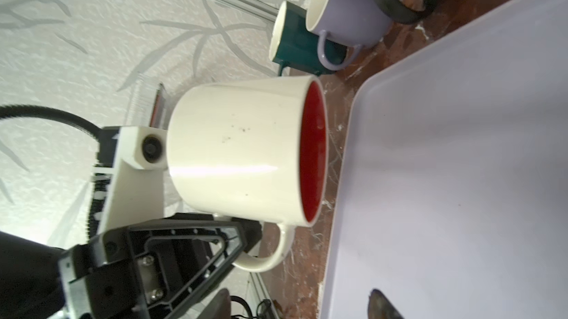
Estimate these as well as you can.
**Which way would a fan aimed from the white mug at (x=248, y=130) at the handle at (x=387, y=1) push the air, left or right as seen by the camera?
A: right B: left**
A

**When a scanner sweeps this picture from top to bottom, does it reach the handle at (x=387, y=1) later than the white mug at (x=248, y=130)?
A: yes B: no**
B

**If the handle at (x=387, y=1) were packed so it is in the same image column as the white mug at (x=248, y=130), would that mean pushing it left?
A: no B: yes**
B

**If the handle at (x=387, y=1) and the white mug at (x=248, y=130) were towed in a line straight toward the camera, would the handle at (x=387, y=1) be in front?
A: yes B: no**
B

